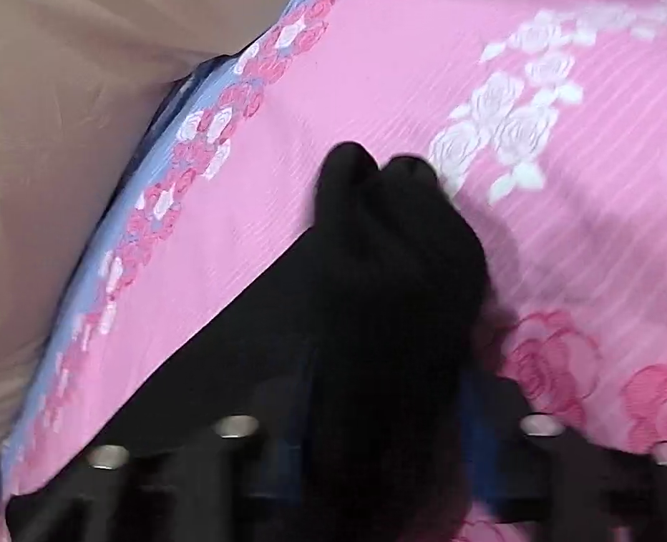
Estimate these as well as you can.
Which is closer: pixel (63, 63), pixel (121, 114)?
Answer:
Pixel (63, 63).
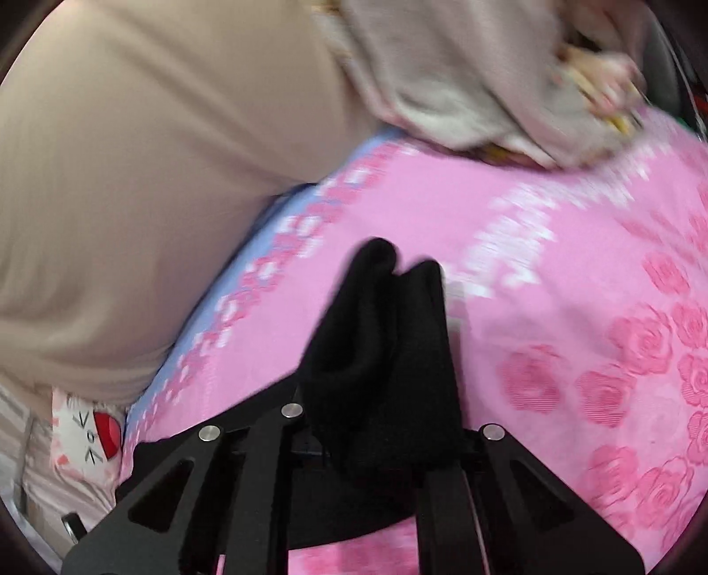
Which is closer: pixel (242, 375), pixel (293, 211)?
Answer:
Pixel (242, 375).
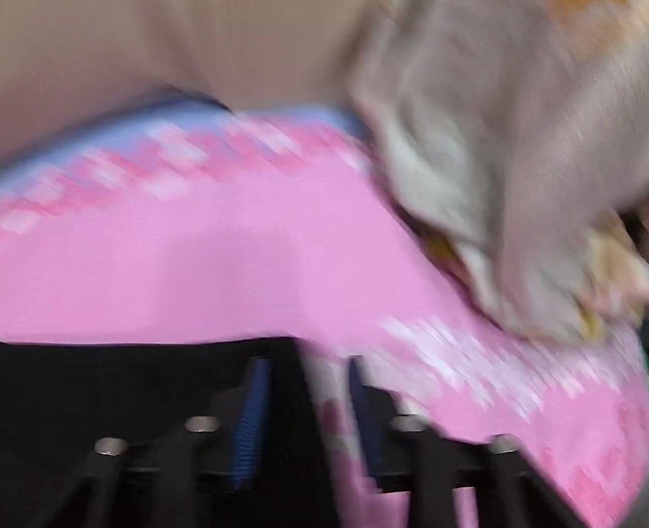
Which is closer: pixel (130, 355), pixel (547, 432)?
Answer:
Pixel (130, 355).
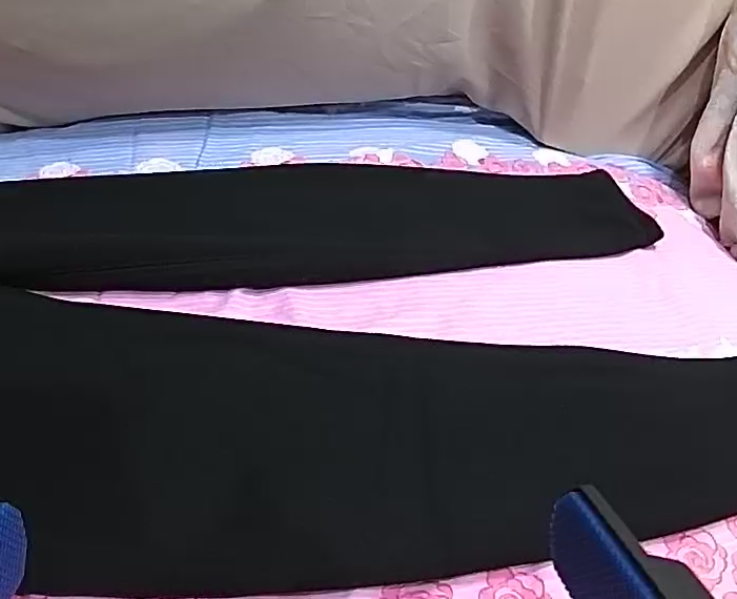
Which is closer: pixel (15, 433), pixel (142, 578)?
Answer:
Pixel (142, 578).
